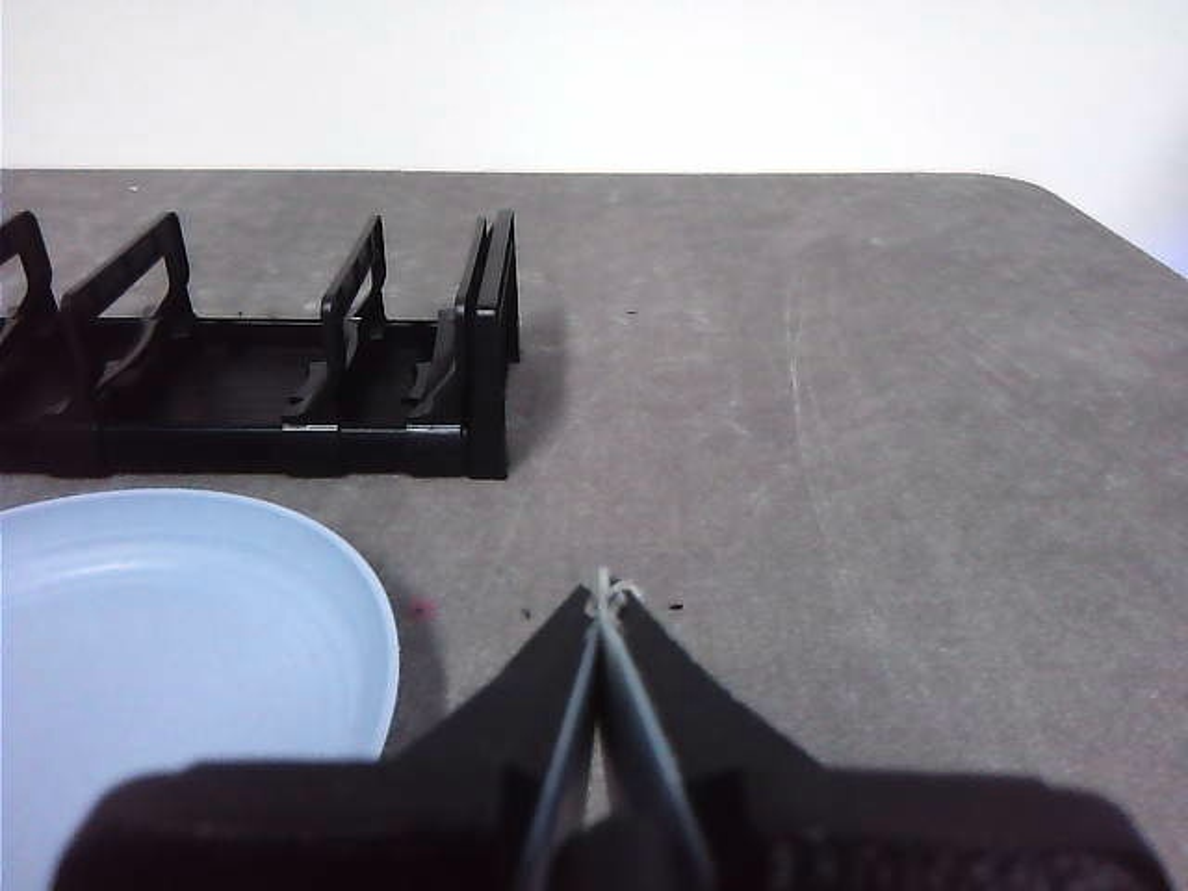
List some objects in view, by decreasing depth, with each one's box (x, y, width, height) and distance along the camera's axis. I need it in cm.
black plastic dish rack: [0, 210, 520, 269]; 38.0 cm
light blue plate: [0, 490, 399, 401]; 28.0 cm

